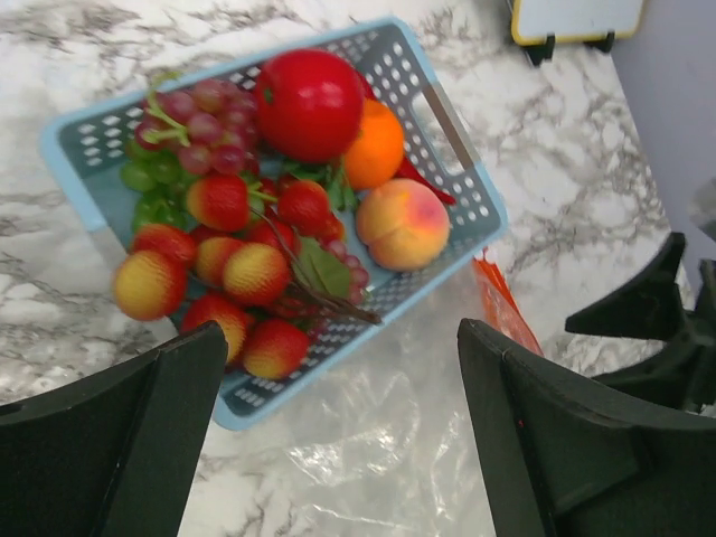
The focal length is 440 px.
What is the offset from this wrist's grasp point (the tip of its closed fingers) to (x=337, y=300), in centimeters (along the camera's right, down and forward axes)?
(-0.9, -0.2, 12.8)

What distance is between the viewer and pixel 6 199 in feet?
0.960

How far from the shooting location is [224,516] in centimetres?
32.6

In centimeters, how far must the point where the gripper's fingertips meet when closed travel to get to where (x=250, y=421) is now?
14.9

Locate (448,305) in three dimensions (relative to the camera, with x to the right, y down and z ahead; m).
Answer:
(0.089, 0.033, 0.454)

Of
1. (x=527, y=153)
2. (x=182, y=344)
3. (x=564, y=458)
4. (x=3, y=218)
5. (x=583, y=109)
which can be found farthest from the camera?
(x=583, y=109)

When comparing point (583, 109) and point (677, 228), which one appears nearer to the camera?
point (583, 109)

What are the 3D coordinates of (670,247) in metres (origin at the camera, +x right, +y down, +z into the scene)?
(0.242, -0.021, 0.340)

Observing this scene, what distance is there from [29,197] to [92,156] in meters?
0.056

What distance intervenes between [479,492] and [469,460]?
3.5 cm

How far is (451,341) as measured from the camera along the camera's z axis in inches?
17.70

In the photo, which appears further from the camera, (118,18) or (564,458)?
(118,18)

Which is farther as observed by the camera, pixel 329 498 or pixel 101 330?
pixel 329 498

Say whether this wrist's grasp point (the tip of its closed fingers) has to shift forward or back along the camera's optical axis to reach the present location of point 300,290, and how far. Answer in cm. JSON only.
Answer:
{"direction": "forward", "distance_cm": 13.3}

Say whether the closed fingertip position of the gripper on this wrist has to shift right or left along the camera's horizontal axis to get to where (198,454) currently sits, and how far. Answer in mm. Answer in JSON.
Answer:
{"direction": "left", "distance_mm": 39}

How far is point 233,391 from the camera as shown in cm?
29.9

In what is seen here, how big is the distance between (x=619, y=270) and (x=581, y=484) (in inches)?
24.70

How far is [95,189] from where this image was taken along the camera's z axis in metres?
0.314

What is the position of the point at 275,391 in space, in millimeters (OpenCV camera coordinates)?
(-56, 76, 285)

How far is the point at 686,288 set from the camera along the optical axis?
68.2 cm

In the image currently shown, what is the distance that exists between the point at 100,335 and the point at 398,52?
1.081 feet

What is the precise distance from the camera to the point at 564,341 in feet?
1.738

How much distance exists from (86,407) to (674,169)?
32.78 inches

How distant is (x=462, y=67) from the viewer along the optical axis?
0.518 meters

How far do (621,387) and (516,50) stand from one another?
45.6 cm

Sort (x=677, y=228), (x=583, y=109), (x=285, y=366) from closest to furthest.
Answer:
(x=285, y=366), (x=583, y=109), (x=677, y=228)

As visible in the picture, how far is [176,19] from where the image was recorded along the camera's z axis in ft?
1.200
